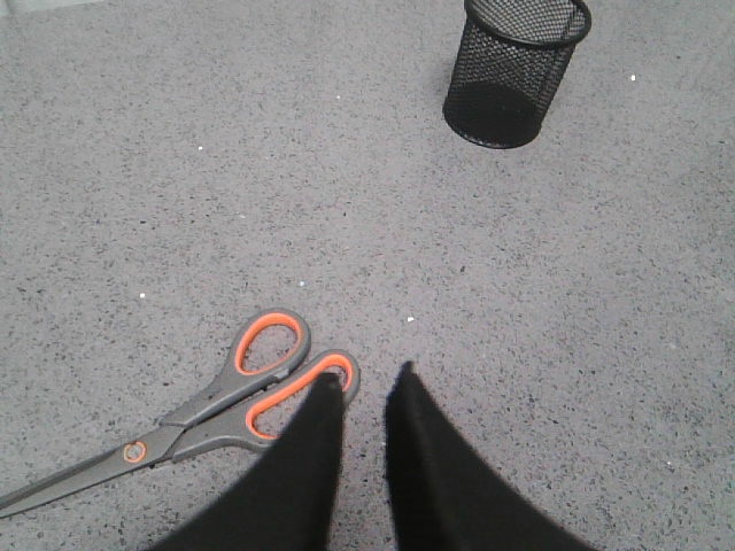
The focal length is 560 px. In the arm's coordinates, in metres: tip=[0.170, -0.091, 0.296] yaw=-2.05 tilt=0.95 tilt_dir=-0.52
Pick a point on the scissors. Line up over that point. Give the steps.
Scissors: pixel (218, 418)
Going straight down, the gripper lands at: (329, 542)
Error right in the picture ≈ -0.061 m
Error up in the picture ≈ 0.055 m
Picture right, in the arm's axes = (cos(yaw), sin(yaw)) = (cos(-2.05), sin(-2.05)) = (-0.461, -0.887)
Picture up, in the arm's axes = (-sin(yaw), cos(yaw)) = (0.887, -0.461)
Move = error right × picture right + error up × picture up = -0.061 × (-0.461, -0.887) + 0.055 × (0.887, -0.461) = (0.077, 0.029) m
Target = tip + move = (0.170, -0.091) + (0.077, 0.029) = (0.247, -0.062) m
Distance to move = √(0.077² + 0.029²) = 0.082 m
Already lined up (within 0.02 m)? 0.082 ≥ 0.02, so no
